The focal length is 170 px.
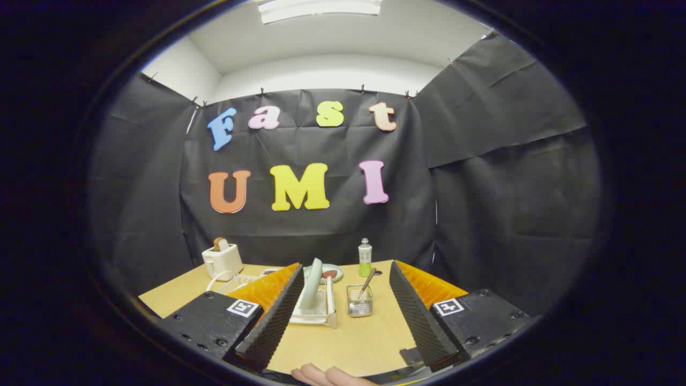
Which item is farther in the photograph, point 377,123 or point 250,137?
point 377,123

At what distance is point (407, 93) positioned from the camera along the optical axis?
3.676 ft

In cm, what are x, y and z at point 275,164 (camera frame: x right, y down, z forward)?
(-44.1, -22.9, 96.7)

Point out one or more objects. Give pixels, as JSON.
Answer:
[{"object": "wooden table", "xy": [343, 343]}]

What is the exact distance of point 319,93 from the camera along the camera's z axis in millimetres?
1032

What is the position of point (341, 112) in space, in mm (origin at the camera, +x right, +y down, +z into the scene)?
(-43, -671, 1057)

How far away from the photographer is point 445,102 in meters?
0.803

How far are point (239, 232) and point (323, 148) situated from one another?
31.80 inches

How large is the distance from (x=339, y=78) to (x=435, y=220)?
1.449m

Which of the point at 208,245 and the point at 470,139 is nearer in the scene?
the point at 470,139

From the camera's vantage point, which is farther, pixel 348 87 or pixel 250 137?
pixel 348 87

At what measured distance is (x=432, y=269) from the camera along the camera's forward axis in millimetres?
1030

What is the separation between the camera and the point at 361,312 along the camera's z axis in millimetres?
408

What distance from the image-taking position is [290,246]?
95.6cm

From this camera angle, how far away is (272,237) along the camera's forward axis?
3.089 ft

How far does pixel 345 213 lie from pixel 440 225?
2.065 feet

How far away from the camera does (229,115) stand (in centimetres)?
87.9

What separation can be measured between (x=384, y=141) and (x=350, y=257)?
34.90 inches
